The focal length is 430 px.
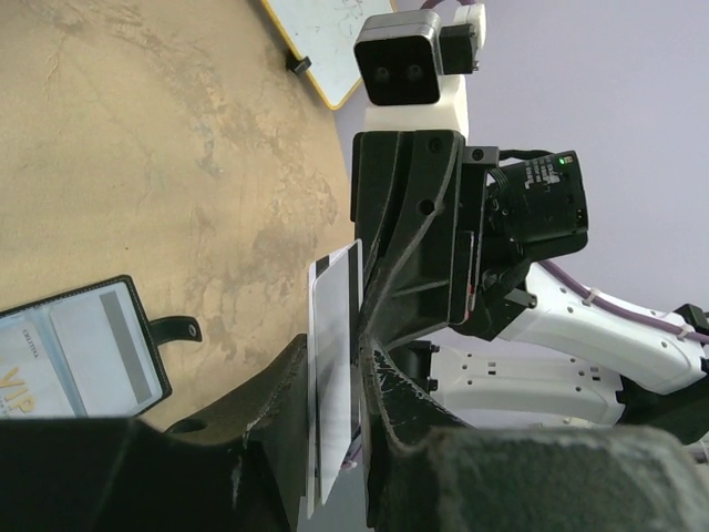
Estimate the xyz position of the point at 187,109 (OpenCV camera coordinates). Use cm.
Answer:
(-17.4, -16.2, 43.1)

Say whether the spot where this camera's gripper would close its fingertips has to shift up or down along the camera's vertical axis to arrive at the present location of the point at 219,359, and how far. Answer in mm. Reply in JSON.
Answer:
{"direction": "down", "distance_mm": 61}

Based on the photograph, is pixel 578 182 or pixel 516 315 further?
pixel 516 315

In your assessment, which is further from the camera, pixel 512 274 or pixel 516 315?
pixel 516 315

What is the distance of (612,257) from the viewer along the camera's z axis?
0.690m

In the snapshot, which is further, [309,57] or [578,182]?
[309,57]

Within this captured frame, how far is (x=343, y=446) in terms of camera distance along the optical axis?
161 mm

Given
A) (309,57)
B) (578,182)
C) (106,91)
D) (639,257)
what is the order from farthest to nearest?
(639,257) → (309,57) → (106,91) → (578,182)

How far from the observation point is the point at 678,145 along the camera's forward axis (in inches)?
24.81

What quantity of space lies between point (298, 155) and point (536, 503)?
2.048 feet

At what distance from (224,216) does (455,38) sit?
0.314 m

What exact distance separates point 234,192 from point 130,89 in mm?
141

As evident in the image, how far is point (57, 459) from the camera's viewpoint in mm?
31

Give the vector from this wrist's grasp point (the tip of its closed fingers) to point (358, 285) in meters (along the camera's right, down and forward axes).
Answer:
(0.007, -0.019, 0.024)

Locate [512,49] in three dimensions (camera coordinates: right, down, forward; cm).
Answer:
(23.9, -34.7, 67.2)

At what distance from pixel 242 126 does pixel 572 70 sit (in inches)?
19.84

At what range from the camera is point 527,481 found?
0.099 feet

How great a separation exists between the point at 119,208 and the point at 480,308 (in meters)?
0.295

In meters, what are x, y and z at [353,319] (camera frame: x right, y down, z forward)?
(-0.002, 0.020, 0.170)

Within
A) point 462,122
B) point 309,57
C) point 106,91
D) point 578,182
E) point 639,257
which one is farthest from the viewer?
point 639,257

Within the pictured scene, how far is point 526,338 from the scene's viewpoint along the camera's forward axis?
367 millimetres

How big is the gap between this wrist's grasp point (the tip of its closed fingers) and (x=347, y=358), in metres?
0.019

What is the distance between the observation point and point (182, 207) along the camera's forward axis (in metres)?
0.402

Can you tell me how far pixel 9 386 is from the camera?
0.796ft

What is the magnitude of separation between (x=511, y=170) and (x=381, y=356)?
0.213 metres

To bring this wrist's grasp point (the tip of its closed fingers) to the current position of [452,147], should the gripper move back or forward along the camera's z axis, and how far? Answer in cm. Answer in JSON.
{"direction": "forward", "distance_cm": 5.9}

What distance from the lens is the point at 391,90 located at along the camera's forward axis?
23.2 centimetres
